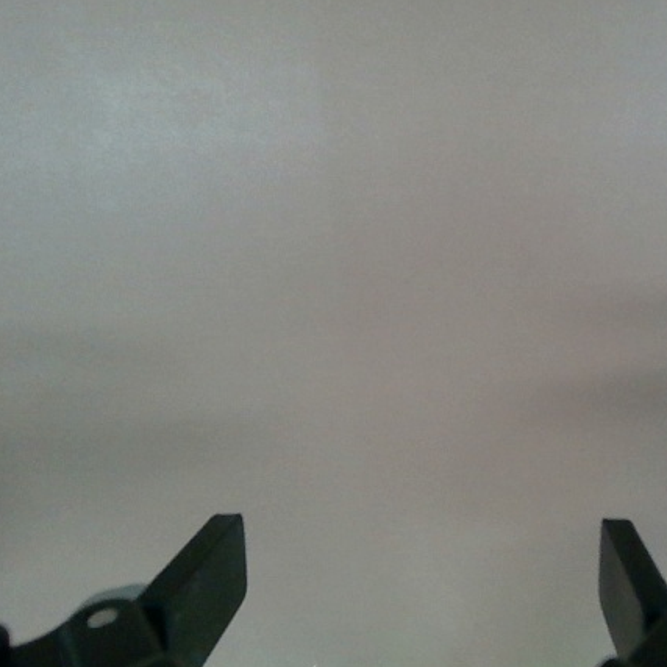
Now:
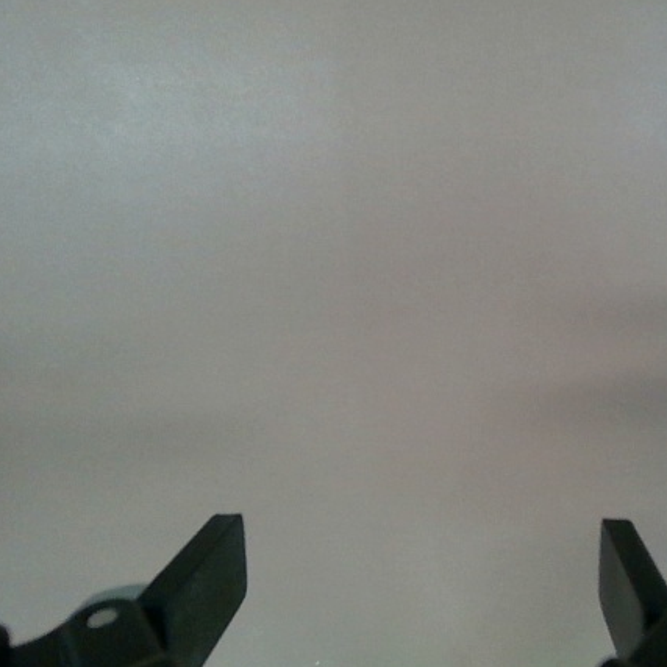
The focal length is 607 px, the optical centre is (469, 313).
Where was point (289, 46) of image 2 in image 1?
[271, 50]
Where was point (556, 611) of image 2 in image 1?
[553, 613]
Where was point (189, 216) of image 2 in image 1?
[175, 222]
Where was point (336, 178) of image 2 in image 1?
[321, 182]
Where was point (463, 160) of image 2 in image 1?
[447, 160]
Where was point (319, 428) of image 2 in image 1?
[309, 433]
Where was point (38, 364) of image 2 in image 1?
[27, 374]
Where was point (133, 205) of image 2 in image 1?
[119, 212]
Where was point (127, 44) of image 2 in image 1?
[109, 52]
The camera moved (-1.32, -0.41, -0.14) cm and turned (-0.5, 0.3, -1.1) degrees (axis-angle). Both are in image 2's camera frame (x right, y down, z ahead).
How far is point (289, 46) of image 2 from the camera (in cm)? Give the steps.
Same point in image 1: (271, 50)
Lens distortion: small
Without the rotation = (271, 50) rotated by (0.5, -0.3, 1.1) degrees = (272, 39)
Disparity in x = 272 - 289 = -17 px
Pixels from centre = 272 - 469 = -197 px
Depth = (focal length * move right - pixels from centre * move ahead) / disparity = (607 * (-1.32) - (-197) * (-0.14)) / (-17) = (-801.24 - 27.58) / (-17) = -828.82 / (-17) = 48.8 cm
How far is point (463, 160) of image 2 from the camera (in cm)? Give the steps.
Same point in image 1: (447, 160)
Lens distortion: small
Without the rotation = (447, 160) rotated by (0.5, -0.3, 1.1) degrees = (447, 154)
Disparity in x = 447 - 463 = -16 px
Pixels from centre = 447 - 469 = -22 px
Depth = (focal length * move right - pixels from centre * move ahead) / disparity = (607 * (-1.32) - (-22) * (-0.14)) / (-16) = (-801.24 - 3.08) / (-16) = -804.32 / (-16) = 50.3 cm
